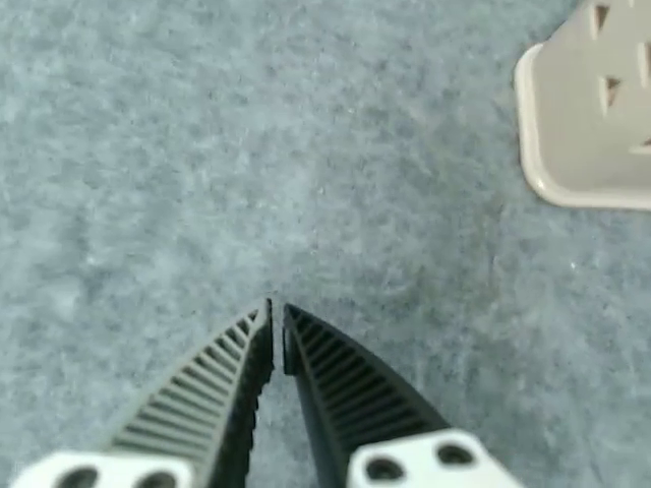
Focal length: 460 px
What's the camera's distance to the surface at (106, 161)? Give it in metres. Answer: 0.168 m
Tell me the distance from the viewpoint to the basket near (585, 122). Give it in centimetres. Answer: 16.2 cm
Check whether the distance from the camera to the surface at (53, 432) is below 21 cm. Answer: yes
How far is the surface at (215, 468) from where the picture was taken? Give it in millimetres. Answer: 74 mm
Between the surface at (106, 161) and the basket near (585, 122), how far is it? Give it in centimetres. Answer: 17.2 cm
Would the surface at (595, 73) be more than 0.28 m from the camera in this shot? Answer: no
